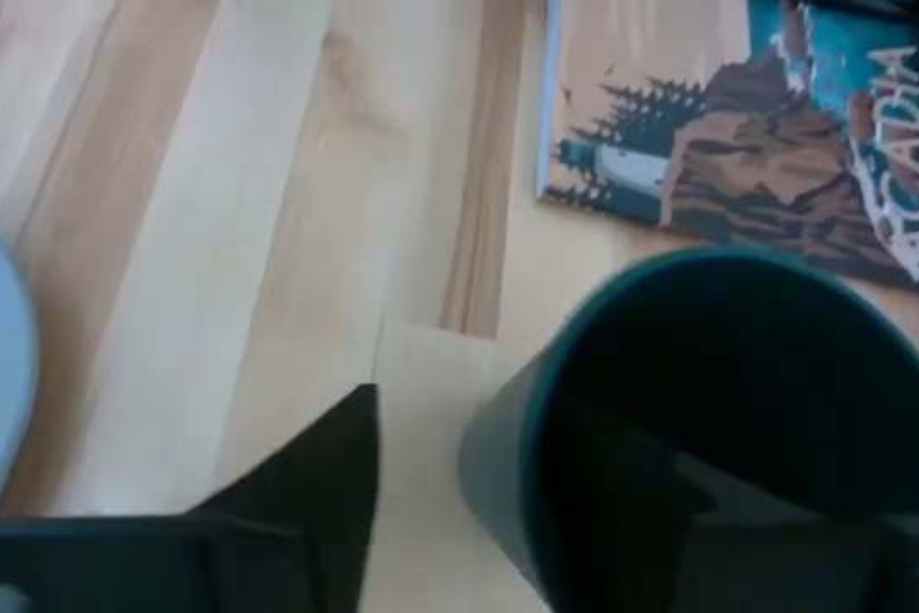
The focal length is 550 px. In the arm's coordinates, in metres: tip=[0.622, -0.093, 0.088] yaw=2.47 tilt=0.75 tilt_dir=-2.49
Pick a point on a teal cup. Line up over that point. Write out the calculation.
Teal cup: pixel (724, 360)
Spot straight below the gripper: (380, 457)
Gap right in the picture ≈ 0.068 m
Gap up in the picture ≈ 0.014 m
Picture right, in the arm's axes = (cos(yaw), sin(yaw)) = (cos(2.47), sin(2.47)) = (-0.783, 0.622)
Picture up, in the arm's axes = (-sin(yaw), cos(yaw)) = (-0.622, -0.783)
Move = gap right × picture right + gap up × picture up = 0.068 × (-0.783, 0.622) + 0.014 × (-0.622, -0.783) = (-0.062, 0.031) m
Goal = tip + move = (0.622, -0.093) + (-0.062, 0.031) = (0.560, -0.062) m
Length of the move = √((-0.062)² + 0.031²) = 0.069 m
Already lined up (within 0.02 m)? 0.069 ≥ 0.02, so no
